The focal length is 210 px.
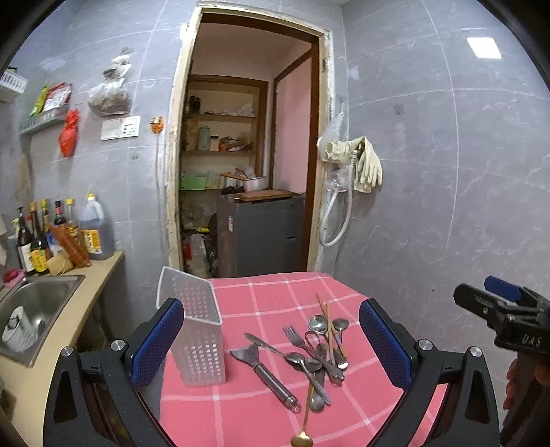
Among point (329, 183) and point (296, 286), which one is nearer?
point (296, 286)

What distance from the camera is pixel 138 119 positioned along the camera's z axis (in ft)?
1.987

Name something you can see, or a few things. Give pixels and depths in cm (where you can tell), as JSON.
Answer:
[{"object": "gold long-handled spoon", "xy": [303, 440]}, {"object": "steel sink", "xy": [34, 309]}, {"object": "pink checked table", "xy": [241, 413], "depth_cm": 22.4}, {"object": "white perforated utensil holder", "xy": [199, 334], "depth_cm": 23.2}, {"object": "steel peeler", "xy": [265, 371], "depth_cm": 29.3}, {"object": "tiled wall", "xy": [447, 206], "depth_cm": 53.7}]

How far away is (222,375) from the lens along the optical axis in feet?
0.893

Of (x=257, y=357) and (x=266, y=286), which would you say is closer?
(x=257, y=357)

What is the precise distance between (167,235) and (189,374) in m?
0.674

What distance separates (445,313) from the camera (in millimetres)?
539

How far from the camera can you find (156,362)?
0.233ft

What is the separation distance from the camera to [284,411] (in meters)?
0.231

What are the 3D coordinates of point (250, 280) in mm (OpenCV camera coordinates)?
(-59, 114, 581)

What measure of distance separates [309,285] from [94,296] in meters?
0.620

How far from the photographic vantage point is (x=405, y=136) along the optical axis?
2.145ft

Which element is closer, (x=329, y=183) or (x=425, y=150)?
(x=425, y=150)

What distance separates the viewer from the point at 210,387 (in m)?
0.266

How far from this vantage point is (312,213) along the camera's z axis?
43.37 inches

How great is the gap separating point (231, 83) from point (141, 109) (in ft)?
5.105

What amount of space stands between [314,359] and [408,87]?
99.5 centimetres

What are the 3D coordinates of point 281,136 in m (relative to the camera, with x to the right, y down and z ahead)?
(0.083, -0.952, 1.793)
